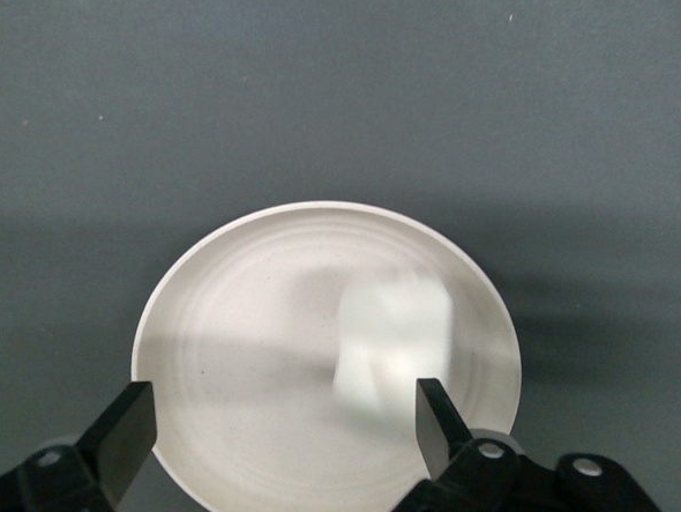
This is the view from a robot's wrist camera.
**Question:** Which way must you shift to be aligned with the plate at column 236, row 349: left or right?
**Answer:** Left

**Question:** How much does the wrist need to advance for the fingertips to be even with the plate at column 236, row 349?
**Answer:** Approx. 8.4 centimeters

